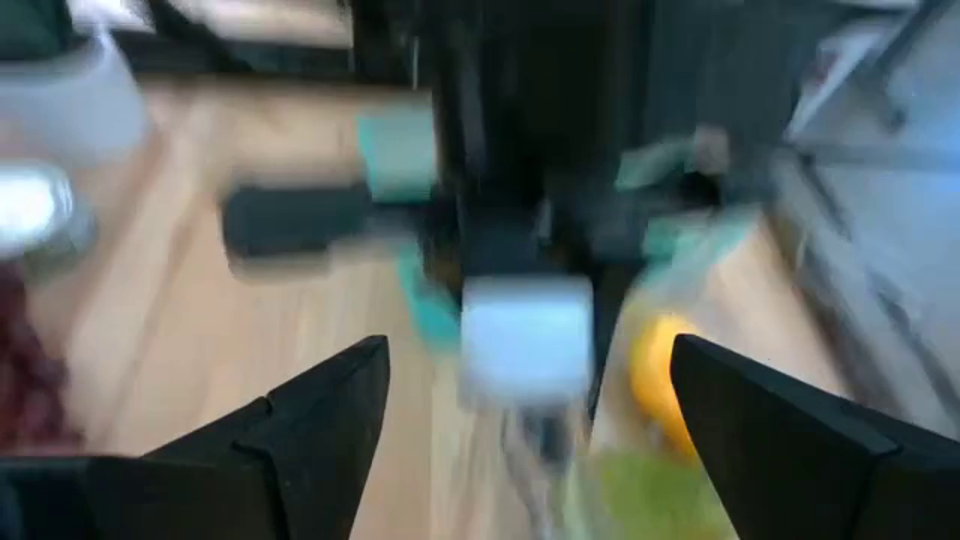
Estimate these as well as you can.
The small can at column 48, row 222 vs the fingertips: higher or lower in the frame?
The small can at column 48, row 222 is higher in the frame.
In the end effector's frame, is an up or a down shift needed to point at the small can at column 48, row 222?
It's down in the gripper's frame.
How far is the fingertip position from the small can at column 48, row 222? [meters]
Something like 0.376 m.
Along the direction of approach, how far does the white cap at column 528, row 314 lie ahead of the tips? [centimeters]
About 2.3 cm along the axis.
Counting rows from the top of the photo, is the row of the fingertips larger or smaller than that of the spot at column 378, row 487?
The row number is smaller for the fingertips.
